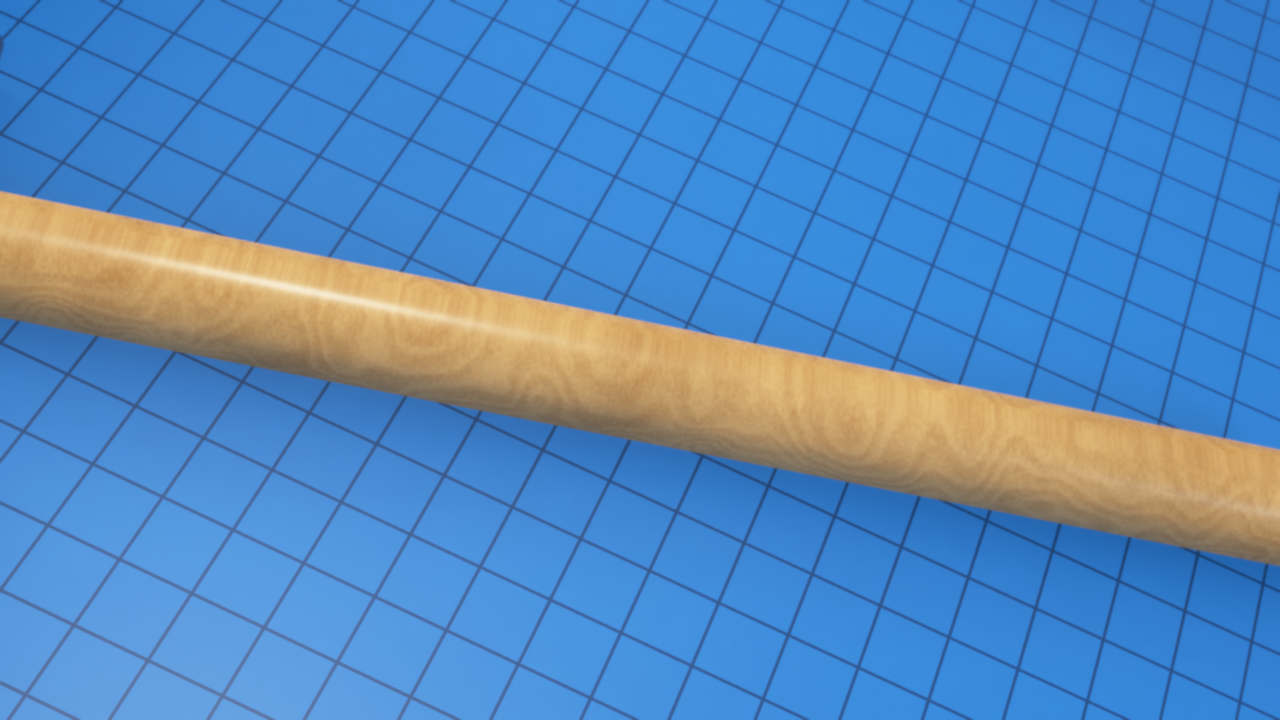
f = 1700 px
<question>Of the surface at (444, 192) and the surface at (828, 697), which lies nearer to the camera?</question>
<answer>the surface at (828, 697)</answer>
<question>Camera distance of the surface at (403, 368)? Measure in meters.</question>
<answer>approximately 0.337 m</answer>
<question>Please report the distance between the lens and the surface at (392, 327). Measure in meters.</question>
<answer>approximately 0.335 m</answer>
